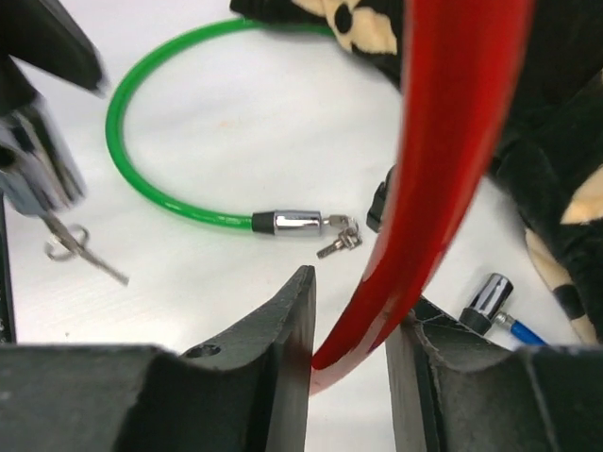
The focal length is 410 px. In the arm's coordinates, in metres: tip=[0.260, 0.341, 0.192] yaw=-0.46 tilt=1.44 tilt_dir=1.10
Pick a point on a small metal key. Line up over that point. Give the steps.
Small metal key: at (348, 240)
Where the gripper would land: (331, 375)
Offset right in the image ≈ 0.011 m
Offset up in the image ≈ 0.113 m
Image right, in the arm's axes = (cos(yaw), sin(yaw)) = (cos(-0.46), sin(-0.46)) = (0.896, -0.444)
Image up, in the arm's axes = (-sin(yaw), cos(yaw)) = (0.444, 0.896)
Move = offset right × image right + offset up × image up = 0.011 × (0.896, -0.444) + 0.113 × (0.444, 0.896) = (0.060, 0.096) m
New position = tip + move = (0.260, 0.341) + (0.060, 0.096) = (0.320, 0.437) m
Length of the move = √(0.060² + 0.096²) = 0.113 m
Lined up before the move (within 0.02 m)? 0.113 ≥ 0.02, so no
